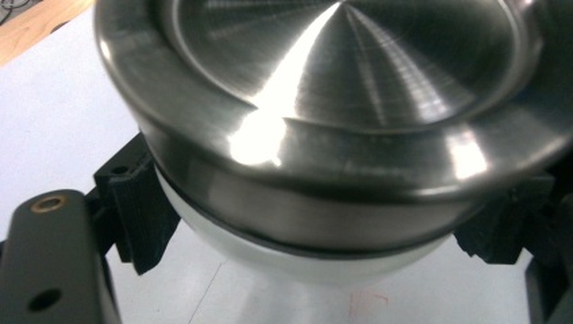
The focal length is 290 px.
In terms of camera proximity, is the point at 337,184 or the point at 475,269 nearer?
the point at 337,184

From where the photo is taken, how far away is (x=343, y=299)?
0.612 ft

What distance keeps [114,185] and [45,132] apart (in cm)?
25.1

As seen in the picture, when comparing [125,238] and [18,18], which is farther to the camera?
[18,18]

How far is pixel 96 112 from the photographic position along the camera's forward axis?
0.267 meters

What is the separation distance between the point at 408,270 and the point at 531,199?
143mm

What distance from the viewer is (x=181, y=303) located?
0.603ft

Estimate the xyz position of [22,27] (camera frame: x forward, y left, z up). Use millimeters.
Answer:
(380, 343, 175)

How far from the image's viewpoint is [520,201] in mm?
71

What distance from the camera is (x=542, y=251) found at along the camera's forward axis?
67mm

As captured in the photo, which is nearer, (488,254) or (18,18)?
(488,254)

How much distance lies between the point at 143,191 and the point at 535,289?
96mm

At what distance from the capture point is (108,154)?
0.795 feet

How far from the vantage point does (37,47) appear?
1.042ft

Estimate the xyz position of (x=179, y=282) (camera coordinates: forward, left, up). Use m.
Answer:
(0.190, 0.069, -0.080)

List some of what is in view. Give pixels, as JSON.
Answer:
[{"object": "lid", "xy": [352, 101]}]

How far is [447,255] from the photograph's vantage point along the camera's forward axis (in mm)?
203

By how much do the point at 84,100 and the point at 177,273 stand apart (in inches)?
7.73
